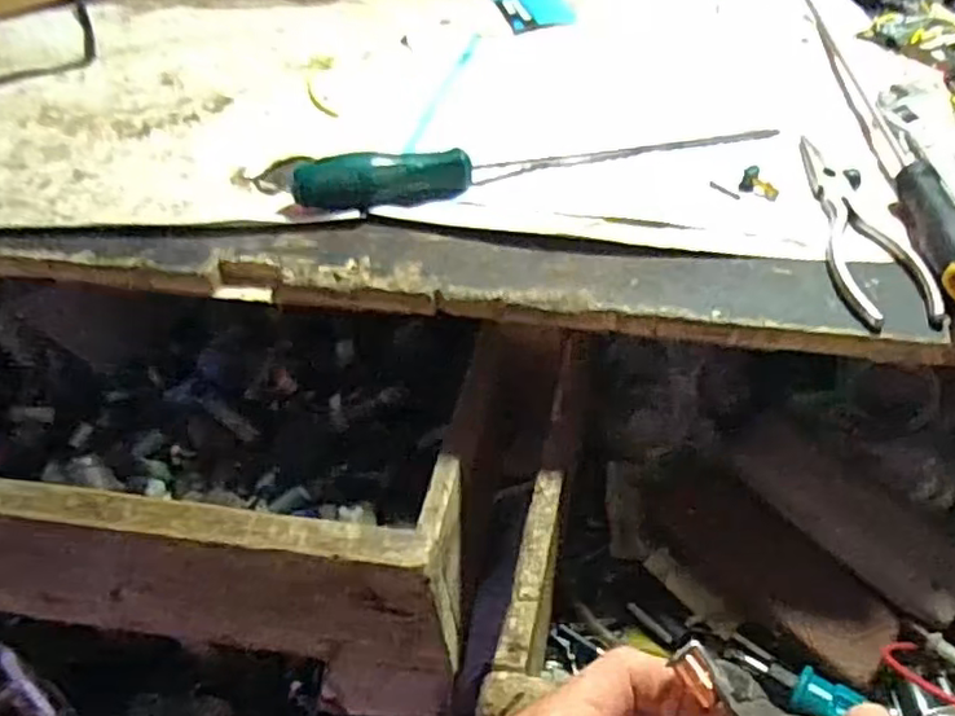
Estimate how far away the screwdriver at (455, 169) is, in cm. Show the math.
Opposite edges: (306, 161), (776, 134)
True span across the line of sight ≈ 27.0 cm
Span in pixels = √((776 - 306)² + (161 - 134)²) = 471 px
Focal length ≈ 770 px
Distance from the camera = focal length × true span / span in pixels = 770 × 27.0 / 471 = 44.1 cm
